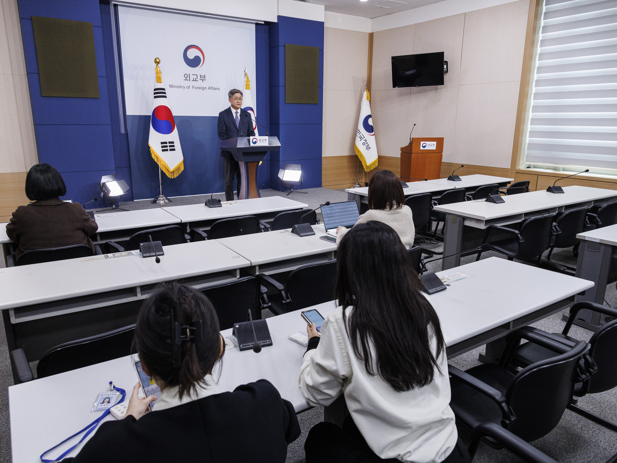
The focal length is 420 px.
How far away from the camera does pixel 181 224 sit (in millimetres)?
3639

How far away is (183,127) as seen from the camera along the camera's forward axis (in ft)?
24.2

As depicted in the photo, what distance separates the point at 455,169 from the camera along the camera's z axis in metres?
8.03

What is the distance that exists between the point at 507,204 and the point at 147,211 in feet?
11.7

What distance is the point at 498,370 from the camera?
1.89 meters

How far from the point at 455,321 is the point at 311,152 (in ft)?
23.5

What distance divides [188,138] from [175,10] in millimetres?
2024

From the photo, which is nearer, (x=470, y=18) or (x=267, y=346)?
(x=267, y=346)

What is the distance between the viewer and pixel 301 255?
2.72 m

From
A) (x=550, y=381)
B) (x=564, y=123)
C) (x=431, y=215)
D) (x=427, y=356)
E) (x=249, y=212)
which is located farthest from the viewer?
(x=564, y=123)

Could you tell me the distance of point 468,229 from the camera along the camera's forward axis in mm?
4256

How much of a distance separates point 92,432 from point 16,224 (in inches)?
81.0

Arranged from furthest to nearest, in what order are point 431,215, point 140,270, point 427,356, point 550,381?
point 431,215 > point 140,270 > point 550,381 > point 427,356

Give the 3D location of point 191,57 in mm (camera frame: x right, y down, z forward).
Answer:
(-1996, -2961, 7175)

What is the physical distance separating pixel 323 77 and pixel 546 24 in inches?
156

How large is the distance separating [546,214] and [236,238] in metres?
2.99

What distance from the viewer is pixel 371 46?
9.21 metres

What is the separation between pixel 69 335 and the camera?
7.40ft

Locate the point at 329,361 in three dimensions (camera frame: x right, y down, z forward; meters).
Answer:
(0.06, 0.36, 1.18)

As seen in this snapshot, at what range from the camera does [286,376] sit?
56.1 inches

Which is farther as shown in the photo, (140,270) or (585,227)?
(585,227)

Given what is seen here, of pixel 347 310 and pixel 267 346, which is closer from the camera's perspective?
pixel 347 310

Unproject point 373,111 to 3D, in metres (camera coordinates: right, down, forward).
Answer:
(1.46, -2.70, 9.43)
